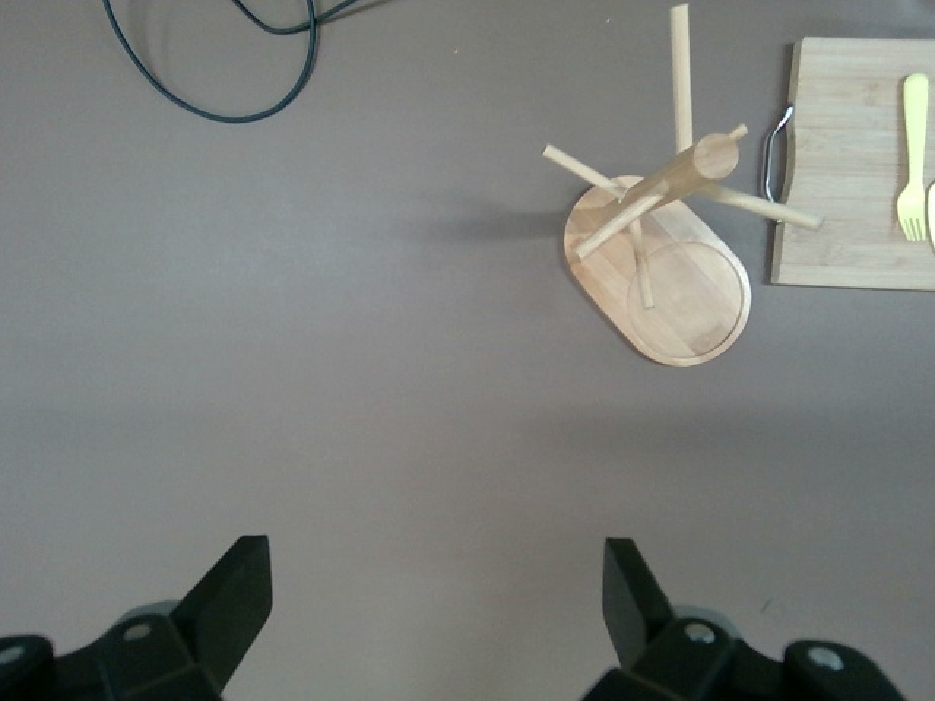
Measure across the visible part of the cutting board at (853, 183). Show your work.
True size ≈ 23.9 cm
Opposite edges: (853, 40), (853, 286)
Size in the image = 286 − 40 = 246 px
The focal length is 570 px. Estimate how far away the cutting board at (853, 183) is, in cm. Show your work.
Distance from the camera = focal length × true size ÷ size in the image = 570 × 23.9 ÷ 246 = 55.4 cm
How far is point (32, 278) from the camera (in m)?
0.608
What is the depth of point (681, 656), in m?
0.100
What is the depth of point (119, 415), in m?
0.623
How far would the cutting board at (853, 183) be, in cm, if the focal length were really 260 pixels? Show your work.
Distance from the camera = focal length × true size ÷ size in the image = 260 × 23.9 ÷ 246 = 25.3 cm
